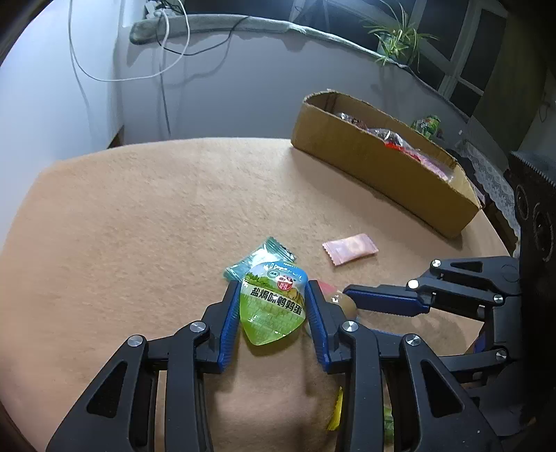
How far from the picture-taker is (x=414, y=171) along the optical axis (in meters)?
0.185

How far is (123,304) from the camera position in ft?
0.346

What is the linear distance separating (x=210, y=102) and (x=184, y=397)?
2.174 feet

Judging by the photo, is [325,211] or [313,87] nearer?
[325,211]

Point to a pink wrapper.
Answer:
[349, 249]

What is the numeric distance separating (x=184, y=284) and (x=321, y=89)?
68.4 centimetres

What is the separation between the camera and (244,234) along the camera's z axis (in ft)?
0.524

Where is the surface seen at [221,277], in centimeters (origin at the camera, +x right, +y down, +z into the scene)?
(-3.4, 3.1, 13.4)

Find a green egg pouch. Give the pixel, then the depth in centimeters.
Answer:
[273,306], 10.5 centimeters

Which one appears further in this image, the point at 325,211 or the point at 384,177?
the point at 384,177

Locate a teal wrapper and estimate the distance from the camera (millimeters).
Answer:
[257,256], 145 millimeters

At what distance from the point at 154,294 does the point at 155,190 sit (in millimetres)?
97

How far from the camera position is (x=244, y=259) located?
140 mm

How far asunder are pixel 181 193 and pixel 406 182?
0.231m

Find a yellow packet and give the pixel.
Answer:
(335,412)

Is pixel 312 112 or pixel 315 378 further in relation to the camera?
pixel 312 112

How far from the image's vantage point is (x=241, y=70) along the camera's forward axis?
1.542 ft

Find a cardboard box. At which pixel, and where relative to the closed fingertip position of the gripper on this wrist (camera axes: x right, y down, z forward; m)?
(379, 163), offset (0.116, -0.108, 0.075)

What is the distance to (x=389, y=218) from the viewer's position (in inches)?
8.23

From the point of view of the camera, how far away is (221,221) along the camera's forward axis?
0.533 feet

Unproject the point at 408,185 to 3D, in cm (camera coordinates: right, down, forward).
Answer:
(15.1, -5.1, 20.2)

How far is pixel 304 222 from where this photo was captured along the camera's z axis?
0.179 meters
